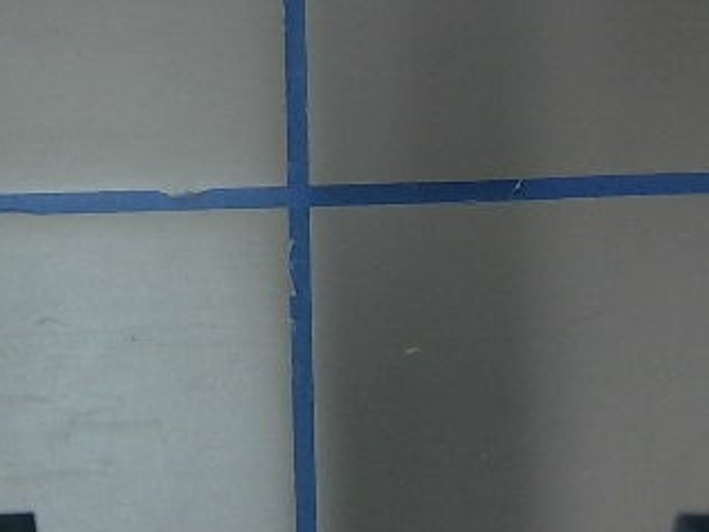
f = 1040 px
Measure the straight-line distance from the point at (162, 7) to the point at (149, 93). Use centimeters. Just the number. 4.0
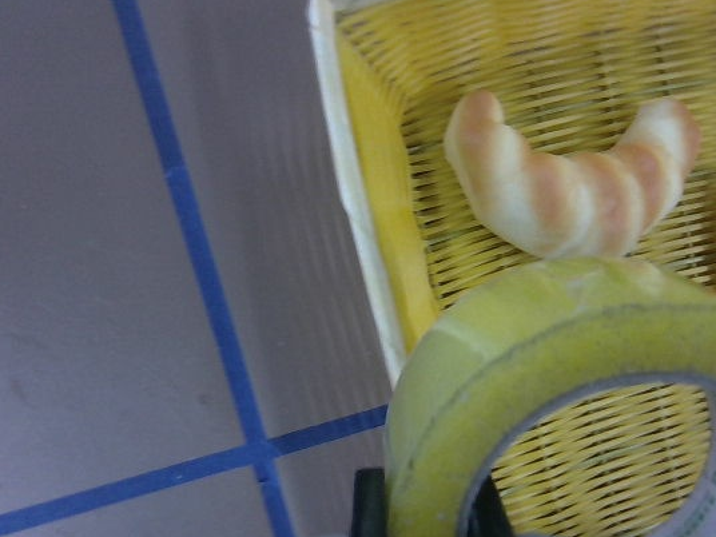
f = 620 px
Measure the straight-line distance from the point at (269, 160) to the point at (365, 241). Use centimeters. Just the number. 8.0
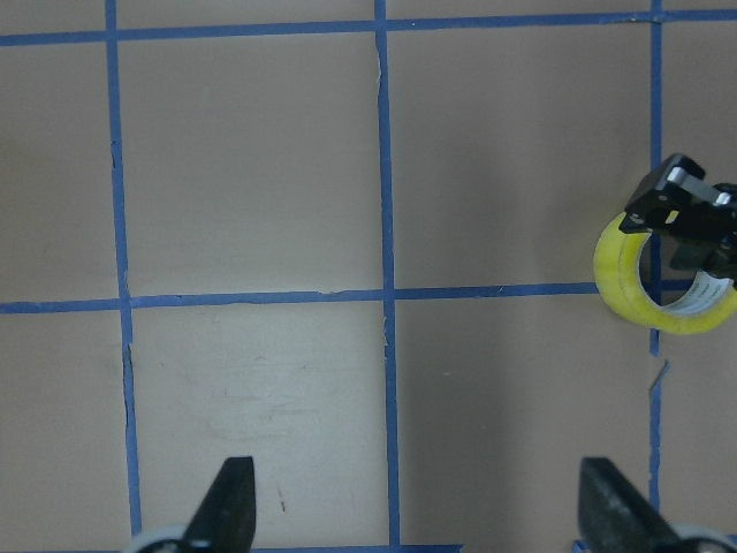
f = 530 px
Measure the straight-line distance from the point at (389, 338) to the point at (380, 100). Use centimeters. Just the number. 21.2
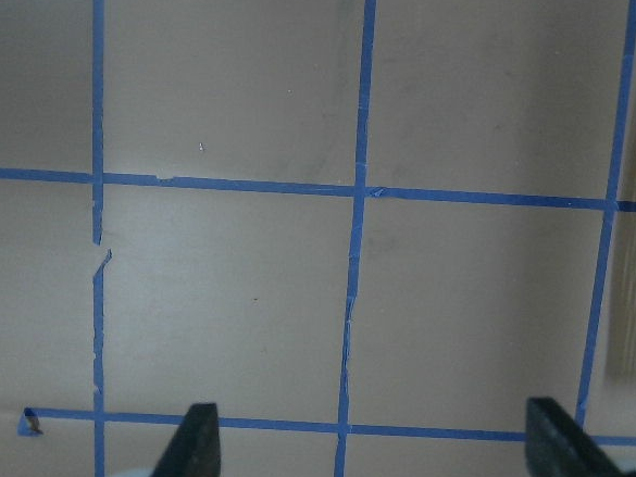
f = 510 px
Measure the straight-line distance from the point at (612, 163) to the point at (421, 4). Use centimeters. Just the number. 23.0
